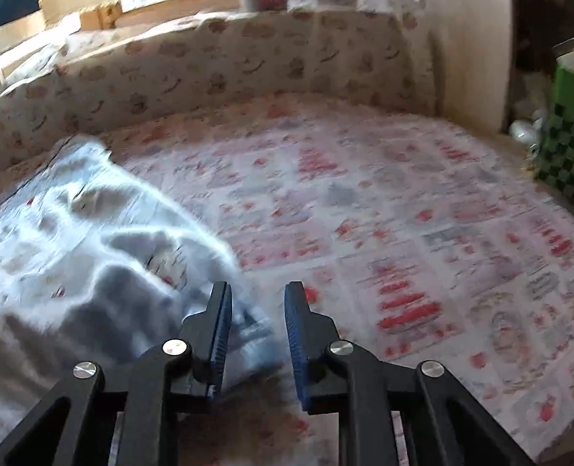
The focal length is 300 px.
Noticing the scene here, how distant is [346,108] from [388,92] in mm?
140

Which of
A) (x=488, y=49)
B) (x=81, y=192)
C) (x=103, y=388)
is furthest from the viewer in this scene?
(x=488, y=49)

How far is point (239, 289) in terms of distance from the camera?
0.473ft

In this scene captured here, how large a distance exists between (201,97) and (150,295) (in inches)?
15.48

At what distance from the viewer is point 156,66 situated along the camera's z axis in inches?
14.61

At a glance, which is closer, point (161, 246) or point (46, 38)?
point (161, 246)

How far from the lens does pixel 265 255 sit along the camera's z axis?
0.19m

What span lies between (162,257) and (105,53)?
0.39m

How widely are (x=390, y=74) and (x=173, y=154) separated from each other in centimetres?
40.6

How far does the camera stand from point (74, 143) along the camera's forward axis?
323mm

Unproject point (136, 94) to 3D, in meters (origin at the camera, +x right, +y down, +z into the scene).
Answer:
(-0.232, -0.215, 0.390)

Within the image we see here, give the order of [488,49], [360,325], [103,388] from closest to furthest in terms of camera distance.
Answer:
[103,388]
[360,325]
[488,49]

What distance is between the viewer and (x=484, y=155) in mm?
302

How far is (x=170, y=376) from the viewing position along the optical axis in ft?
0.22

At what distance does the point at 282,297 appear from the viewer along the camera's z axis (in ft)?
0.55

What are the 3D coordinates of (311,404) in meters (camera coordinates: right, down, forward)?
(0.007, 0.044, 0.069)

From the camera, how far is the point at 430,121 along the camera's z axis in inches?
15.17

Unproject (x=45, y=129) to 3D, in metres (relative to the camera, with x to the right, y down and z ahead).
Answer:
(-0.410, -0.172, 0.370)

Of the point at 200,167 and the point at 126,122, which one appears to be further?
the point at 126,122

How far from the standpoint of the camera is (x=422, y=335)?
0.14 m

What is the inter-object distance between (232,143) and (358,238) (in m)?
0.20

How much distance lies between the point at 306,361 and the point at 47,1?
49.3 cm

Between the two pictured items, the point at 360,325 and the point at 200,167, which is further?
the point at 200,167
